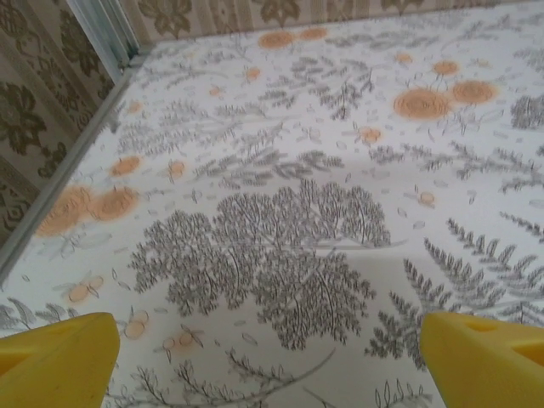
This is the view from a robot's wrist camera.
Now determine: pixel (269, 145) or pixel (370, 338), which is farther from the camera?
A. pixel (269, 145)
B. pixel (370, 338)
=> A
Now determine: pixel (331, 355) or pixel (523, 84), which is farther from the camera?
A. pixel (331, 355)
B. pixel (523, 84)
=> B
Now determine: pixel (478, 204) or pixel (410, 78), which is farther from the camera?
A. pixel (410, 78)
B. pixel (478, 204)
=> A
From the camera's point of view, is pixel (208, 110) more than 60 cm away?
A. Yes
B. No
=> B
